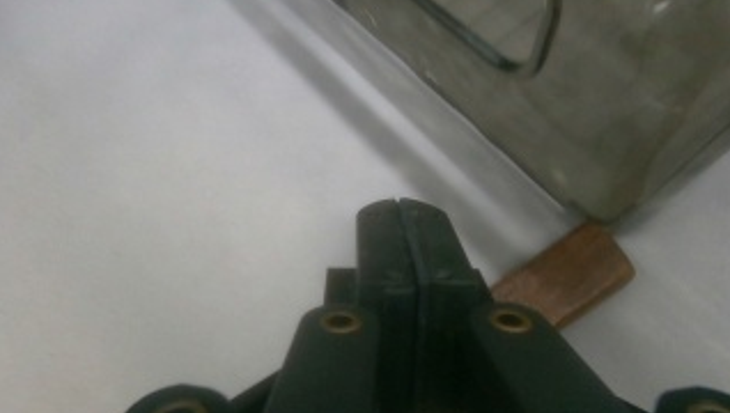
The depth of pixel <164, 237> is 0.132m.
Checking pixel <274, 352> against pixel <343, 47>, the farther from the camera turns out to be pixel <343, 47>.
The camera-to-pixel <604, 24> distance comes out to 0.075m.
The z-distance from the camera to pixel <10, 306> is 0.128m.
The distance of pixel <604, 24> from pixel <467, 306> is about 0.047m.
